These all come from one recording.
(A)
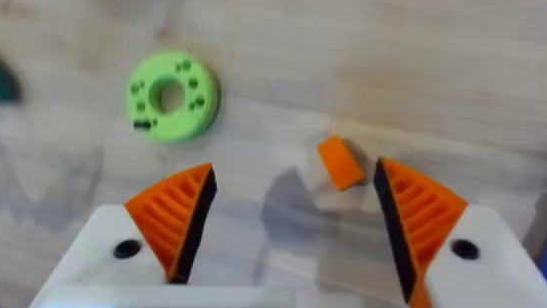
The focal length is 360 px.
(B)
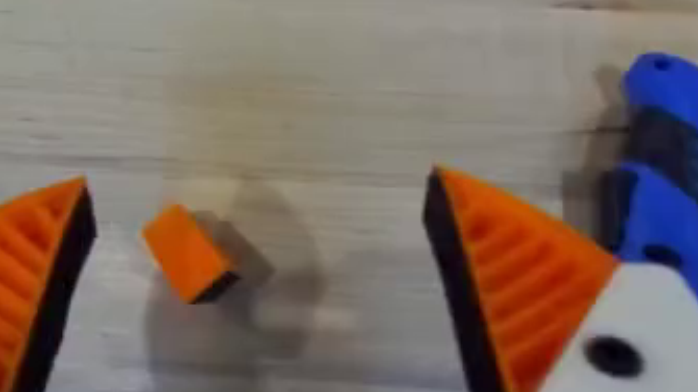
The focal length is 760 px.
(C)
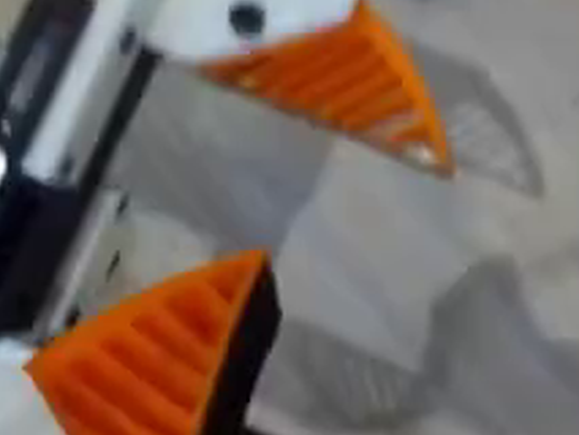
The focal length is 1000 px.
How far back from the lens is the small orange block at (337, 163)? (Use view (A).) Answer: 25.1 cm.
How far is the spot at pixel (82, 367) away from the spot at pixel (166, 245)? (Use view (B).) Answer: 9.6 cm.
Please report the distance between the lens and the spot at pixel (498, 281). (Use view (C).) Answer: 43.5 cm.
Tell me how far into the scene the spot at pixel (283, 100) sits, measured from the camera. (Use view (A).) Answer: 34.1 cm.
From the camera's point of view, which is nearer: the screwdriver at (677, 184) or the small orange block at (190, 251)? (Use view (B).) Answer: The small orange block.
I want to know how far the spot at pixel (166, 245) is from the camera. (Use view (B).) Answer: 28.4 cm.
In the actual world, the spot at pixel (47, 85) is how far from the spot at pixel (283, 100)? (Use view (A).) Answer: 26.3 cm.
